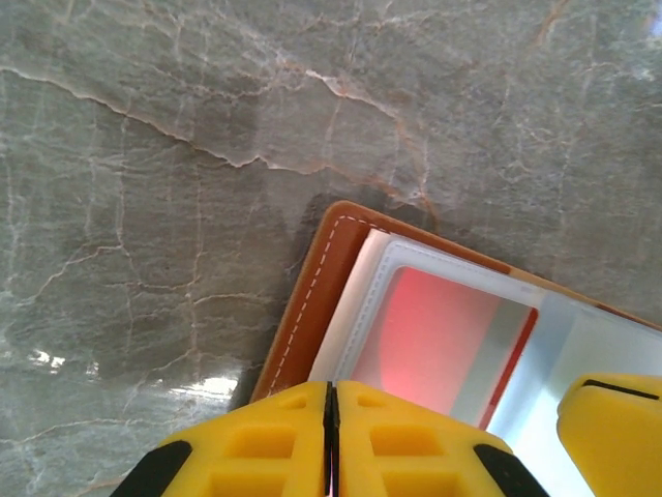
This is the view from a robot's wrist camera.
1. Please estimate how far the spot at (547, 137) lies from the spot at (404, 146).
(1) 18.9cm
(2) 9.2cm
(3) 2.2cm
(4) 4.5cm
(4) 4.5cm
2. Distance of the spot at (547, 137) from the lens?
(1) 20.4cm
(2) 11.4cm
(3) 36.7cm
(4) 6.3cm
(2) 11.4cm
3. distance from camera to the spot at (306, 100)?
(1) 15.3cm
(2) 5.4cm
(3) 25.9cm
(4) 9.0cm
(4) 9.0cm
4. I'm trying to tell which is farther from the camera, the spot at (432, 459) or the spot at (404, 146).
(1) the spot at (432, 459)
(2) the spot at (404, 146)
(2) the spot at (404, 146)
